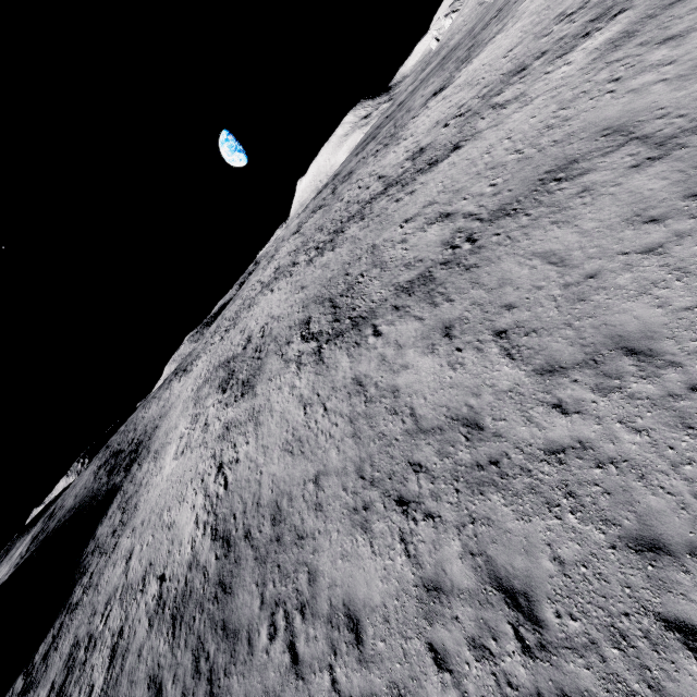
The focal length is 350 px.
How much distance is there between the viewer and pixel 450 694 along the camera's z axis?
6441 millimetres

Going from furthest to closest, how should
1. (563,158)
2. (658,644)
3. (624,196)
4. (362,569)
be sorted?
1. (563,158)
2. (624,196)
3. (362,569)
4. (658,644)

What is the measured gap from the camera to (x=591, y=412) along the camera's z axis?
25.0 ft

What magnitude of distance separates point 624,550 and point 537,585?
1.63 m

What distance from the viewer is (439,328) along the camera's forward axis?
1309 centimetres

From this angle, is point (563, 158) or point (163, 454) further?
point (163, 454)

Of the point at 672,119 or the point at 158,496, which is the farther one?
the point at 158,496

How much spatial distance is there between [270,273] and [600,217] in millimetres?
49537

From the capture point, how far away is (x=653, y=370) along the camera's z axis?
7.25 m

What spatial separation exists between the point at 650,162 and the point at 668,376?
294 inches

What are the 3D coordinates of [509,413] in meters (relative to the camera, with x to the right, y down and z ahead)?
(4.15, 1.67, 9.00)

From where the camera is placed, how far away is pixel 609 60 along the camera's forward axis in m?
15.0

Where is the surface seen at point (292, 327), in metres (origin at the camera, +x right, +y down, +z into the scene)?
(-4.24, -1.61, 26.34)

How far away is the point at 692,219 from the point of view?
8.54 meters

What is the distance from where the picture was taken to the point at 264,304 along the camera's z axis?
42.0 meters

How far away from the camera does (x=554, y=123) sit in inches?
609

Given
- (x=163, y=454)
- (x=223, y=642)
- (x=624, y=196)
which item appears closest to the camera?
(x=624, y=196)

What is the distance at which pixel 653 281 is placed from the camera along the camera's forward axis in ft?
27.3

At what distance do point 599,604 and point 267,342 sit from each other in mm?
26291

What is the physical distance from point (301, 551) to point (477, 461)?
257 inches

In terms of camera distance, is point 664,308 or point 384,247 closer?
point 664,308

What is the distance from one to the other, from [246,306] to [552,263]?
4862 cm

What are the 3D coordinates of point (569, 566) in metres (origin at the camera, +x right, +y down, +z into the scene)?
(4.02, 3.98, 6.35)
